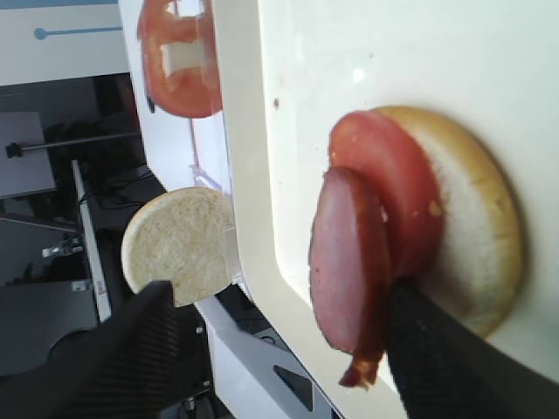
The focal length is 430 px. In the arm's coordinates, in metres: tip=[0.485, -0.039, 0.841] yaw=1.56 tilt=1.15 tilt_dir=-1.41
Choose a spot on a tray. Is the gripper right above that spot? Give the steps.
Tray: pixel (254, 175)
Where the gripper would land: (347, 292)
Offset right in the picture ≈ -0.149 m
Offset up in the picture ≈ -0.039 m (measured parallel to the ground, though from here the point appears above the landing spot)
Picture right, in the arm's axes = (cos(yaw), sin(yaw)) = (cos(1.56), sin(1.56)) = (0.011, 1.000)
Picture up, in the arm's axes = (-sin(yaw), cos(yaw)) = (-1.000, 0.011)
Move = offset right × picture right + offset up × picture up = -0.149 × (0.011, 1.000) + (-0.039) × (-1.000, 0.011) = (0.037, -0.149) m
New position = tip + move = (0.485, -0.039) + (0.037, -0.149) = (0.522, -0.188) m
Distance to move = √(0.037² + (-0.149)²) = 0.154 m
Lined up (within 0.02 m)? 0.154 ≥ 0.02, so no
